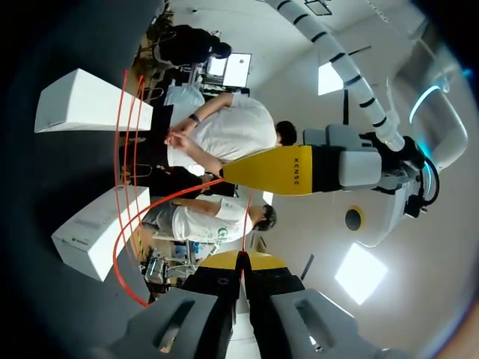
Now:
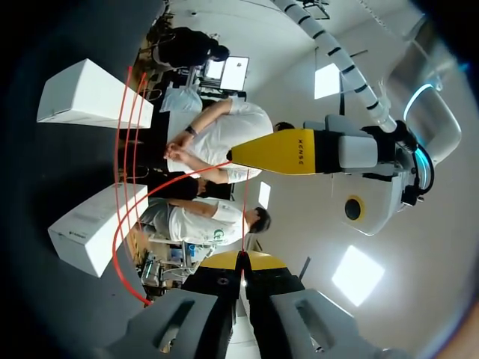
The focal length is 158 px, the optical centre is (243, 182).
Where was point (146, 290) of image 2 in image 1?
[149, 288]
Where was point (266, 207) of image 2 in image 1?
[271, 203]
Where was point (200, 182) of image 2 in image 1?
[204, 180]
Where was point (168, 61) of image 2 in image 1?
[169, 59]
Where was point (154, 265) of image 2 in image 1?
[158, 263]
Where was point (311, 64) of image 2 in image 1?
[314, 60]
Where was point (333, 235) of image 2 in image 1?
[337, 232]
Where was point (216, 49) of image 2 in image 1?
[218, 46]
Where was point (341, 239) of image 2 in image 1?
[344, 239]
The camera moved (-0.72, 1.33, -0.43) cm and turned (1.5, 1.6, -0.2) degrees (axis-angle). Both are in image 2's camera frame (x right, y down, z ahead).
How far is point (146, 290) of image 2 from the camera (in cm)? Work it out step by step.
Match in image 1: (149, 288)
Lens distortion: too large to triangulate
Depth ≈ 170.8 cm
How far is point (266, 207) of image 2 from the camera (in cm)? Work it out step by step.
Match in image 1: (271, 203)
Lens distortion: small
Corrected for the turn = (271, 203) rotated by (-1.5, -1.6, 0.2) degrees = (266, 207)
Parallax in x = 266 − 266 = 0 px, too small to triangulate
Depth ≈ 374.8 cm
